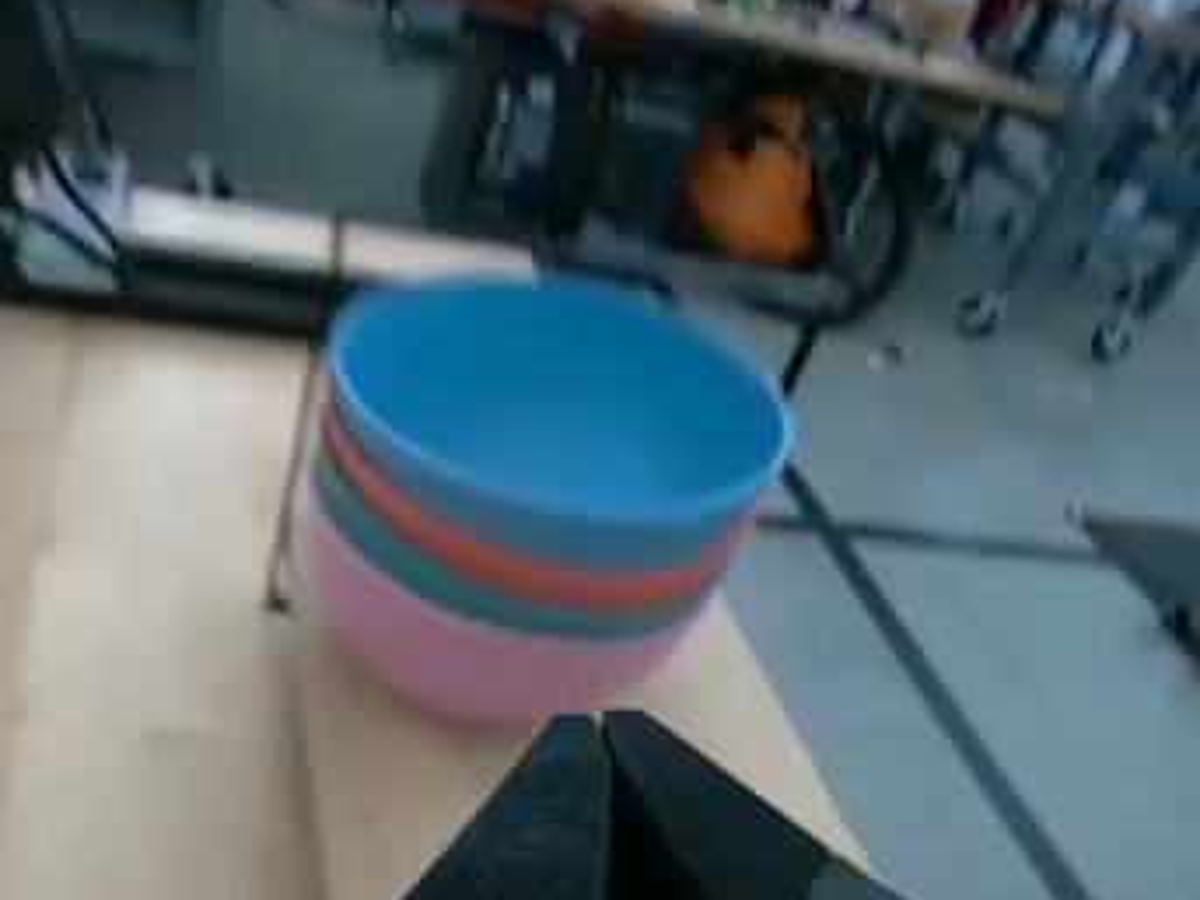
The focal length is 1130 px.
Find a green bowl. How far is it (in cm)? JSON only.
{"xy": [425, 576], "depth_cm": 33.5}
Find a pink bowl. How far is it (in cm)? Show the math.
Location: (488, 674)
Edge pixels: (305, 579), (632, 682)
Size in pixels = √((632 − 305)² + (682 − 579)²) = 343 px
Physical size ≈ 11.7 cm
Depth = focal length × physical size ÷ size in pixels = 1130 × 11.7 ÷ 343 = 38.5 cm
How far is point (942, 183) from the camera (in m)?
4.222
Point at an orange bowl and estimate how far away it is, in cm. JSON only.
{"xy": [582, 590], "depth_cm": 32.9}
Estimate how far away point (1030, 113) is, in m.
3.306
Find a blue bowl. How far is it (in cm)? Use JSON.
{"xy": [558, 414], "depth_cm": 42.5}
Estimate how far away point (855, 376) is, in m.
3.056
